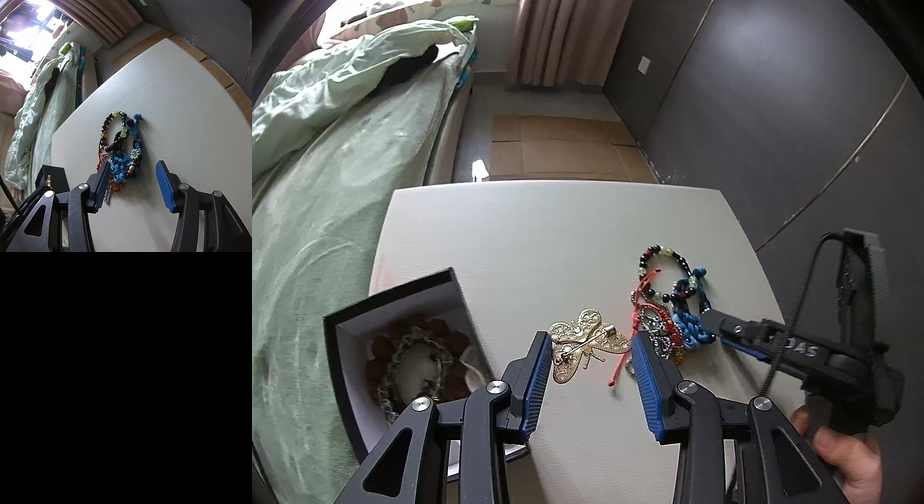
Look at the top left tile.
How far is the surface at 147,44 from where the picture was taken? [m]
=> 0.915 m
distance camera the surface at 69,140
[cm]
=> 26.9 cm
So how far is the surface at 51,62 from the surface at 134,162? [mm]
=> 821 mm
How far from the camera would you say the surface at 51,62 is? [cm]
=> 58.9 cm
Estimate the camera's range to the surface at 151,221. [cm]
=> 10.6 cm
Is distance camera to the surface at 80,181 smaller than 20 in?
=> yes
